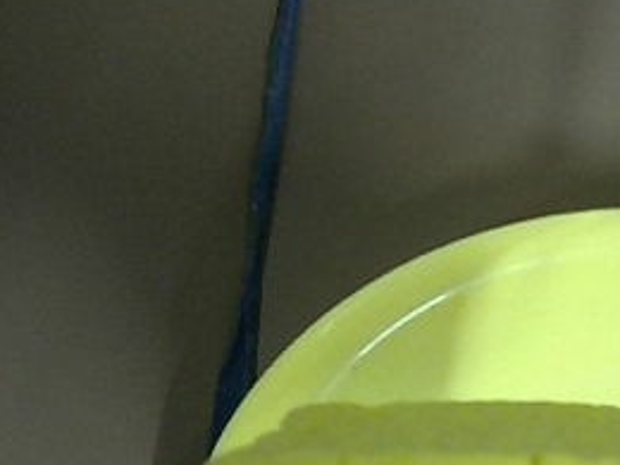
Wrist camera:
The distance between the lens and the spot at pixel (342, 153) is 22.5 cm.
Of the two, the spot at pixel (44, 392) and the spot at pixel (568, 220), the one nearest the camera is the spot at pixel (568, 220).
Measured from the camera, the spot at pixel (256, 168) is 23.3 cm away.
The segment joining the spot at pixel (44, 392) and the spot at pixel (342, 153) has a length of 9.1 cm.
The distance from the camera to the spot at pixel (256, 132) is 23.1 cm.
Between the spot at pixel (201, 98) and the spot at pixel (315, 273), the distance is 4.2 cm.
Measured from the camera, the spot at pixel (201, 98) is 22.9 cm away.
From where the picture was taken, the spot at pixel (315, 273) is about 23.3 cm away.
